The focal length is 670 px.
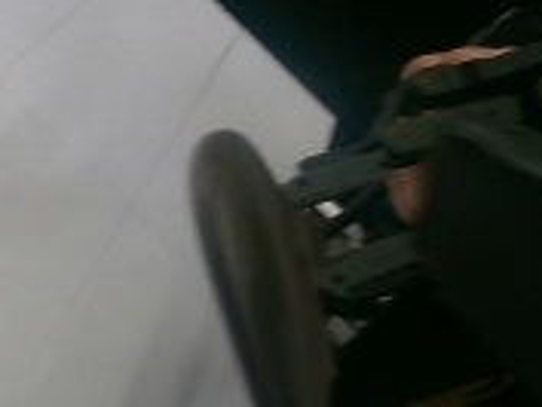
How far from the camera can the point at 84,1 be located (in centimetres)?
39.0

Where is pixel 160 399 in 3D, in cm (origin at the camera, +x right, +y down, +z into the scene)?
(-4.8, 8.5, 28.2)

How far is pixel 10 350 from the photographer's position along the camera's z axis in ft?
0.78

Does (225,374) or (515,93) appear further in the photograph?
(225,374)

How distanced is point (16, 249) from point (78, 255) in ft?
0.10

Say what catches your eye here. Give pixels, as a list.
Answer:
- comb (267, 350)

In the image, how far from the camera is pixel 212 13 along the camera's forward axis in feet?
1.68

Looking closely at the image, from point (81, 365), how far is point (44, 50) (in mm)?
175

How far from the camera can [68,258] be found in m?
0.28

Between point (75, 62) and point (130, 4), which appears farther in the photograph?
point (130, 4)

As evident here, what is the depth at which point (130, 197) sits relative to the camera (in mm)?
332

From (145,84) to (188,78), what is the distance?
0.05 metres

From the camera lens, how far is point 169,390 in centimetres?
28.9

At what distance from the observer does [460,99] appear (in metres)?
0.23

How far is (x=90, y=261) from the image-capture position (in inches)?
11.41

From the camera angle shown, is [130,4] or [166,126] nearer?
[166,126]

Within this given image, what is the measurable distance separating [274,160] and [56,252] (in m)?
0.21

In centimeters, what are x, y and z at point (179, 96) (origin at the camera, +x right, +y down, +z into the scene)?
(-5.8, -6.7, 41.5)
